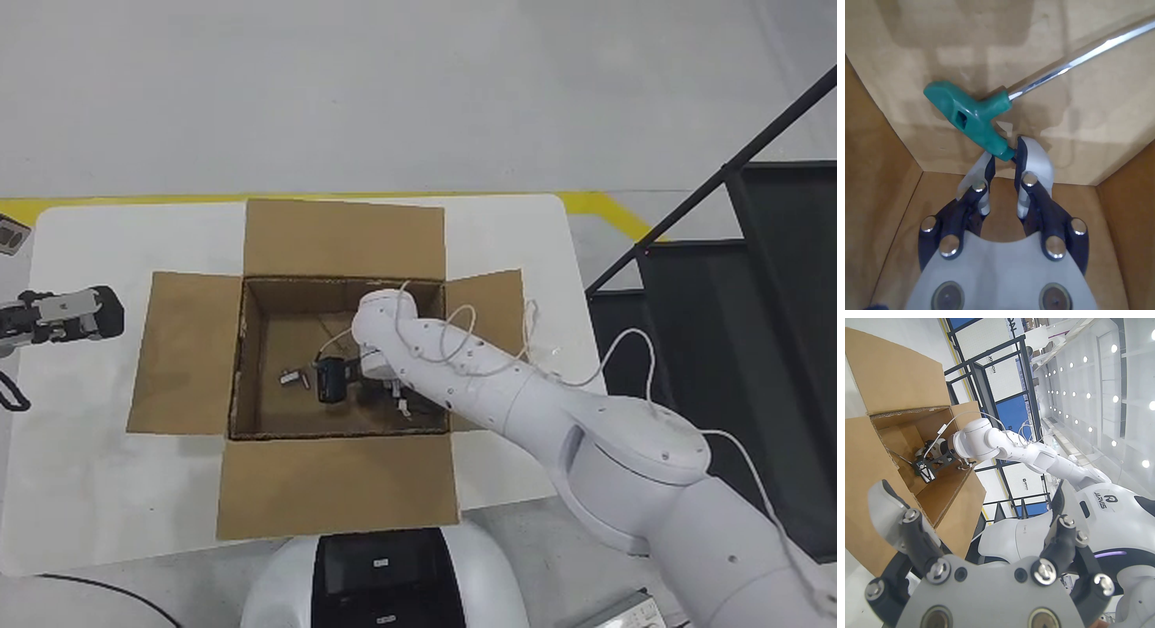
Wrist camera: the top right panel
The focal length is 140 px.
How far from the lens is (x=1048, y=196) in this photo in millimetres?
81

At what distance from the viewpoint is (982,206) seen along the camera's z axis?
0.089 m

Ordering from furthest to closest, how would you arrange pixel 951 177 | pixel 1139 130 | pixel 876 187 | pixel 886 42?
pixel 951 177
pixel 876 187
pixel 1139 130
pixel 886 42

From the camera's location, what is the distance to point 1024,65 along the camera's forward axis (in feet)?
0.261

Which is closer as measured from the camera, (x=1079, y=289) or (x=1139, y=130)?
(x=1079, y=289)

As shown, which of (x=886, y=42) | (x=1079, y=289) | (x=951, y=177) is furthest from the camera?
(x=951, y=177)

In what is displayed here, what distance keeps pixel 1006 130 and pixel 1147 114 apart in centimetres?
11.1

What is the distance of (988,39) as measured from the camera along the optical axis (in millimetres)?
72

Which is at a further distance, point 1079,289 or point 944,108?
point 944,108

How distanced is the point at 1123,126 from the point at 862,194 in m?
0.219

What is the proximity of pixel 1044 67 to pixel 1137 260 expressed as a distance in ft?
0.597

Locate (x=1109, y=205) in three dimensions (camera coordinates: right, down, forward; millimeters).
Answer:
(126, 59, 151)

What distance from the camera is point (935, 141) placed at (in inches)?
5.60

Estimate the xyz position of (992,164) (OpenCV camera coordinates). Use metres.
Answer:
(-0.007, 0.008, 0.115)

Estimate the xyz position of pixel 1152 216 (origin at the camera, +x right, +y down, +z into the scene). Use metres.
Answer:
(0.131, 0.054, 0.105)

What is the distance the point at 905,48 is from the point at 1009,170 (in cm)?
14.0

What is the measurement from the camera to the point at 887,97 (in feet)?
0.351

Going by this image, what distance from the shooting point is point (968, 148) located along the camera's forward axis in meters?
0.145

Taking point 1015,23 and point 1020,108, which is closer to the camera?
point 1015,23

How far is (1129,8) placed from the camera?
5.1cm

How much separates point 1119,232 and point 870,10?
25.9 cm

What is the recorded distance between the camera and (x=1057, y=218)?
0.069 meters
